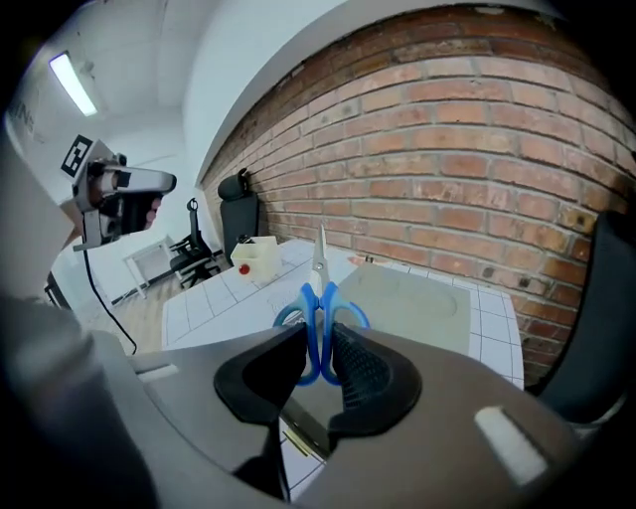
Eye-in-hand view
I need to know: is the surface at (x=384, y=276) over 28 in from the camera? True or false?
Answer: false
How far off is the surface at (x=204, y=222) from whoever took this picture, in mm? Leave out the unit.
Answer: 2441
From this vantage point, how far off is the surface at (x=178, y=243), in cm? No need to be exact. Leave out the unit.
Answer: 177
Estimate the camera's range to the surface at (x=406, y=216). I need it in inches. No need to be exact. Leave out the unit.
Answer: 14
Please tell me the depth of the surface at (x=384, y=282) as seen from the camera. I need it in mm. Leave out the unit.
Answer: 279
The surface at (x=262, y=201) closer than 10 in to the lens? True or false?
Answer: false
